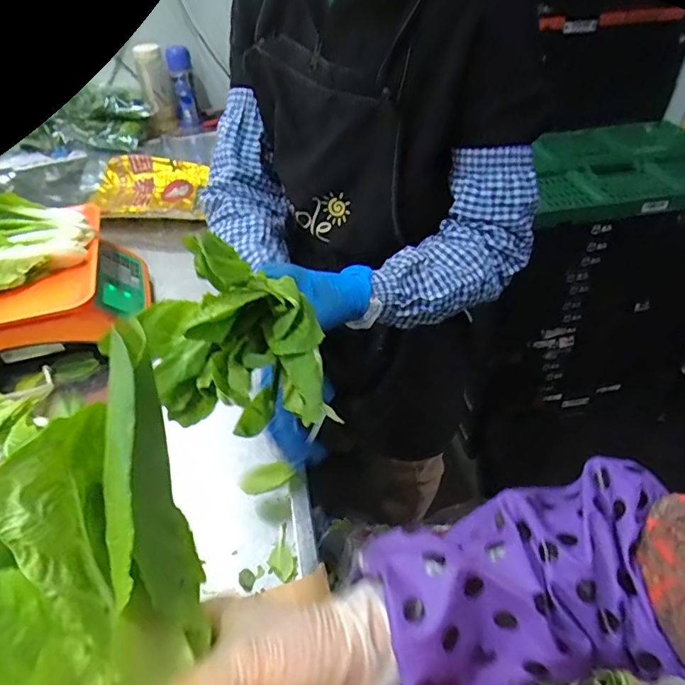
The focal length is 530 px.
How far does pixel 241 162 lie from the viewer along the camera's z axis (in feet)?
2.11

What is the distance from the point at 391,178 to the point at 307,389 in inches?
11.51

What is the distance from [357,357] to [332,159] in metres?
0.30

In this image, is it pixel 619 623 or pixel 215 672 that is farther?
pixel 619 623

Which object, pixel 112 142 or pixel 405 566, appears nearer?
pixel 405 566

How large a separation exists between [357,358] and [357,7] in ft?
1.46

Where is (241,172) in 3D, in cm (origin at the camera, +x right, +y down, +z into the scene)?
(-12.2, -20.5, 64.4)

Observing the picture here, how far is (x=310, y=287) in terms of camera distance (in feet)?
1.65

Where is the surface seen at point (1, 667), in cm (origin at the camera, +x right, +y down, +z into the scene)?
(-13.2, 12.5, 20.5)

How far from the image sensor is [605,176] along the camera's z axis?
1.13 metres

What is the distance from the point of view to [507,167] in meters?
0.57

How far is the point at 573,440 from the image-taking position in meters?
1.50

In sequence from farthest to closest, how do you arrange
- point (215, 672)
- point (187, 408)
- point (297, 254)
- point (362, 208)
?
1. point (297, 254)
2. point (362, 208)
3. point (187, 408)
4. point (215, 672)

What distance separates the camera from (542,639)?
276 millimetres

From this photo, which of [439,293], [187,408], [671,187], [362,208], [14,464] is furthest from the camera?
[671,187]

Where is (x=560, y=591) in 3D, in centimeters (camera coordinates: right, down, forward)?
(11.8, 13.4, 28.7)

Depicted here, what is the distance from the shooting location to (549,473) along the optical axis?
1.51 metres

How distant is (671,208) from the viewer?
43.13 inches

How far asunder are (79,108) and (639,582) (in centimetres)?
140.0

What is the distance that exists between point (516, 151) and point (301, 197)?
0.25m

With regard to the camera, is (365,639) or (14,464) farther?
(365,639)

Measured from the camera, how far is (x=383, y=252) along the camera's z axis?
63.0cm
